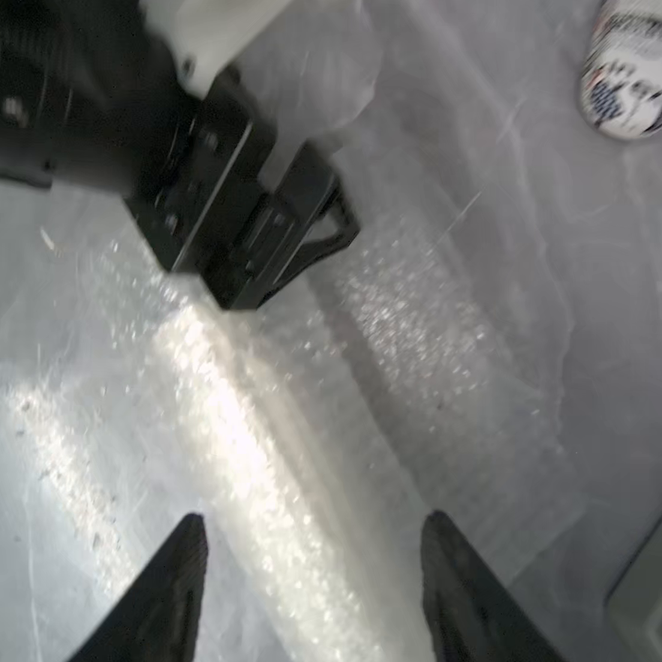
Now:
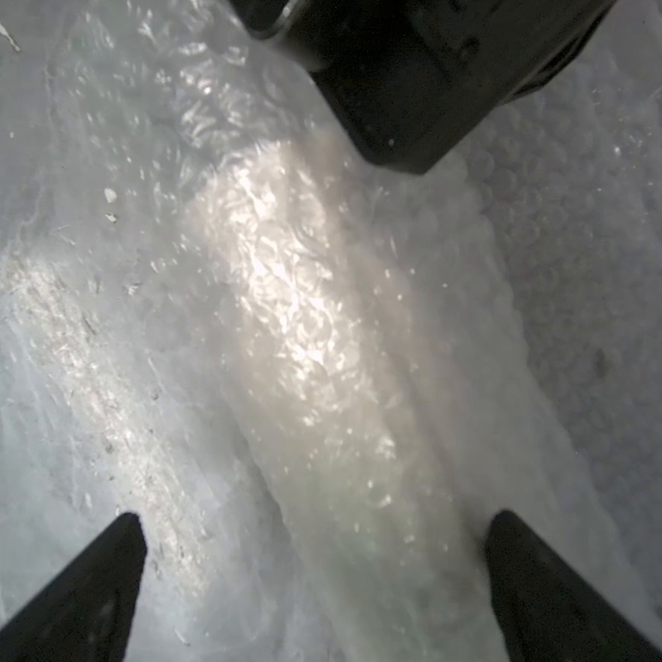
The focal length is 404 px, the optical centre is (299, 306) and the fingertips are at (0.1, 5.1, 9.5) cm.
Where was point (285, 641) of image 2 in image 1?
[243, 638]
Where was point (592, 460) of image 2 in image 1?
[445, 470]
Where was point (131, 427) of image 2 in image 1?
[127, 482]
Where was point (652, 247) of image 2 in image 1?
[459, 325]
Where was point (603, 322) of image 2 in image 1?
[435, 375]
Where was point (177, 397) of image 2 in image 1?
[158, 457]
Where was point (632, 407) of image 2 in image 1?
[467, 429]
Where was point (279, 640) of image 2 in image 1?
[238, 636]
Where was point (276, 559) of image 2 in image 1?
[231, 571]
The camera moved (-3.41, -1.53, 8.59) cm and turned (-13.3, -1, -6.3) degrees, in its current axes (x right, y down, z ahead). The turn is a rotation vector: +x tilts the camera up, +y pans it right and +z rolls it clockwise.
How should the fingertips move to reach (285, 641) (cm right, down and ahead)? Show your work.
In image 1: (243, 638)
Lens distortion: small
With the camera's turn undone = (243, 638) rotated by (13.3, 1, 6.3) degrees = (231, 497)
Disparity in y = 497 - 641 = -144 px
Pixels from centre = 497 - 306 = 191 px
Depth = (focal length * move down - pixels from centre * move ahead) / disparity = (404 * (-1.53) - 191 * 8.59) / (-144) = (-618.12 - 1640.69) / (-144) = -2258.81 / (-144) = 15.7 cm
Right of the camera: about -0.6 cm
Down from the camera: about 12.2 cm
From the fingertips = (right, down, depth) - fingertips = (-0.6, 12.2, 15.7) - (0.1, 5.1, 9.5) = (-0.7, 7.1, 6.2) cm
Between the fingers? no
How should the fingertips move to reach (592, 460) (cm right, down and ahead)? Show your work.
In image 1: (445, 470)
Lens distortion: small
With the camera's turn undone = (445, 470) rotated by (13.3, 1, 6.3) degrees = (430, 383)
Disparity in x = 430 - 592 = -162 px
Pixels from centre = 430 - 299 = 131 px
Depth = (focal length * move right - pixels from centre * move ahead) / disparity = (404 * (-3.41) - 131 * 8.59) / (-162) = (-1377.64 - 1125.29) / (-162) = -2502.93 / (-162) = 15.5 cm
Right of the camera: about 11.2 cm
Down from the camera: about 5.5 cm
From the fingertips = (right, down, depth) - fingertips = (11.2, 5.5, 15.5) - (0.1, 5.1, 9.5) = (11.1, 0.4, 6.0) cm
Between the fingers? no
